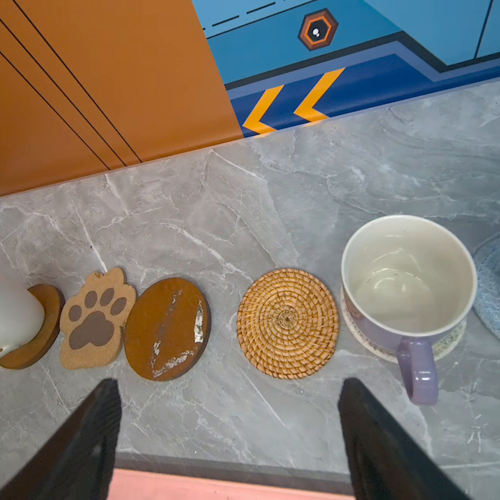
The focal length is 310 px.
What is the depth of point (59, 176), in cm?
61.9
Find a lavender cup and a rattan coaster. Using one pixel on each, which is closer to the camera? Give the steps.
Lavender cup: at (409, 276), depth ≈ 28.6 cm
Rattan coaster: at (288, 312), depth ≈ 32.3 cm
Compare the depths: 28.6 < 32.3
Answer: lavender cup
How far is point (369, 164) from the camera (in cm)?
38.3
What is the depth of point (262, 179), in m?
0.430
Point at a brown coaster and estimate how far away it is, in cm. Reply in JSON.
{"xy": [170, 317], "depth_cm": 35.7}
